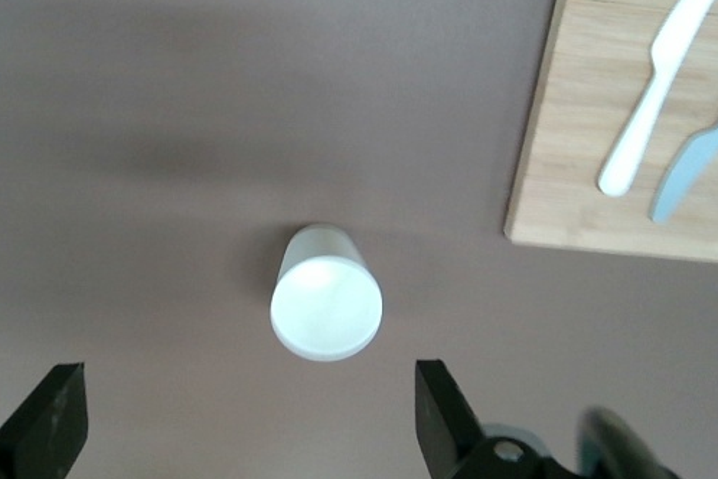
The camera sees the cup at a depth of 14.8 inches.
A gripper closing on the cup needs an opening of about 2.9 inches.
